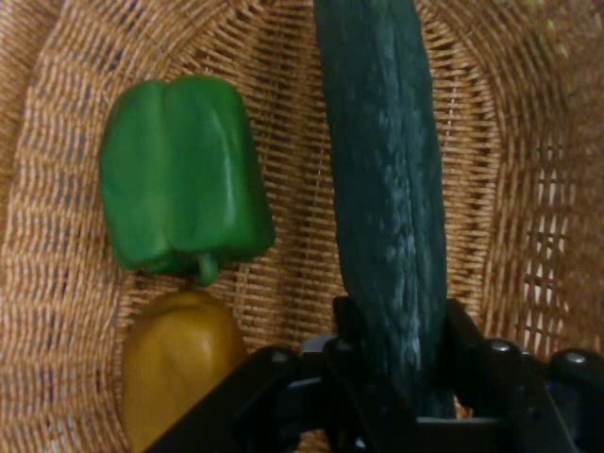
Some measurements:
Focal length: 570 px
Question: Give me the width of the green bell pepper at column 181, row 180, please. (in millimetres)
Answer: Roughly 66 mm.

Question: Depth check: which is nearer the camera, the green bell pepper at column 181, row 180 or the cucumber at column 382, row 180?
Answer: The cucumber.

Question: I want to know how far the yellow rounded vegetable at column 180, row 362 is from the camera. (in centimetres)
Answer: Roughly 23.2 cm.

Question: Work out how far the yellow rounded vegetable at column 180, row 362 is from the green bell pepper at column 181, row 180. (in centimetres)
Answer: Roughly 7.4 cm.

